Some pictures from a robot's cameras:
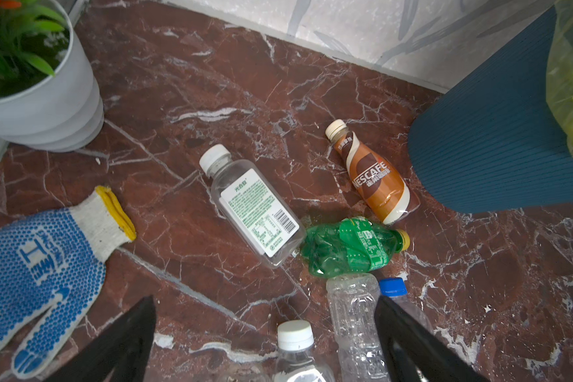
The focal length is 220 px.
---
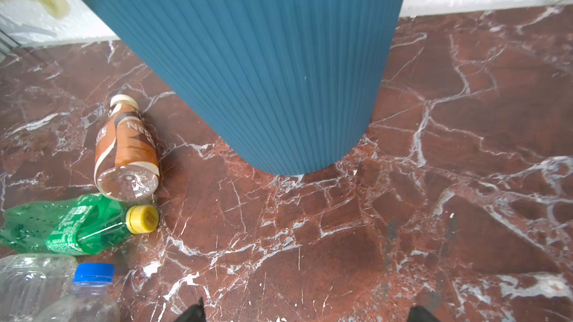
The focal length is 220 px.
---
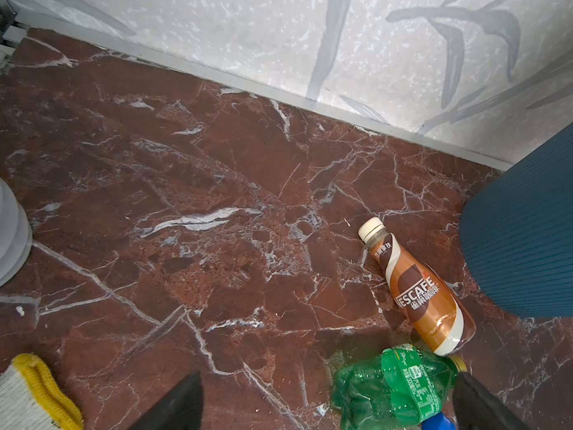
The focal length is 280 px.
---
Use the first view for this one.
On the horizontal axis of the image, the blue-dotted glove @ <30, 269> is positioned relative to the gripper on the left.
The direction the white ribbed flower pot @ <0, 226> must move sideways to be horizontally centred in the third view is right.
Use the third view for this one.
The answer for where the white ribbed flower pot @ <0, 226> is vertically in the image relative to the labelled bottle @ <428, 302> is up.
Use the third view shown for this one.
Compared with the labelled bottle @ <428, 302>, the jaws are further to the left in the image.
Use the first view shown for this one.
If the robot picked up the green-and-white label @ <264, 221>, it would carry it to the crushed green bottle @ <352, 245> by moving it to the right in the frame.
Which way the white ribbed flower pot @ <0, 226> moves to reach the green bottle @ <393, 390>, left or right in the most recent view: right.
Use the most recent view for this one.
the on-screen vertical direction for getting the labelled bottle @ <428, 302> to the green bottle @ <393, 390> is down
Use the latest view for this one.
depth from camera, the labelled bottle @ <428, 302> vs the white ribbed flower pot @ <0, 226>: farther
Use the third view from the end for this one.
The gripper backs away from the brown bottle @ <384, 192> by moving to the left.
